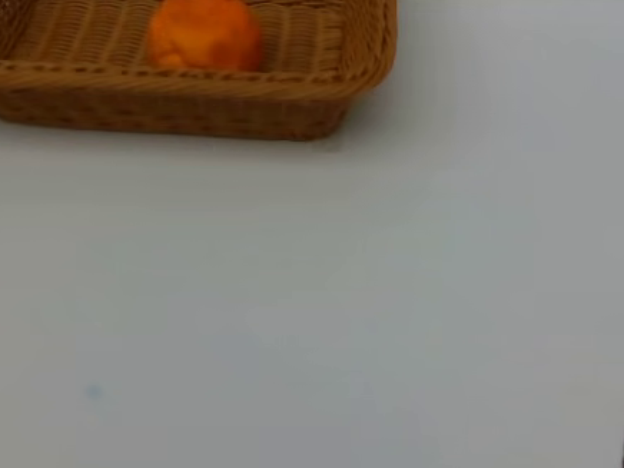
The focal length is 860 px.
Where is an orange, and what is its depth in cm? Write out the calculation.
Pixel: (206, 30)
Opposite edges: (148, 30), (261, 30)
Size in pixels = 261 - 148 = 113 px
Real size ≈ 7.2 cm
Distance = focal length * real size / size in pixels = 860 * 7.2 / 113 = 54.8 cm
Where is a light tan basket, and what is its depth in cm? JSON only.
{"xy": [145, 106], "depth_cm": 53.6}
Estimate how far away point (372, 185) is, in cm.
53.4
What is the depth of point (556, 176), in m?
0.535
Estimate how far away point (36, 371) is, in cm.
44.4
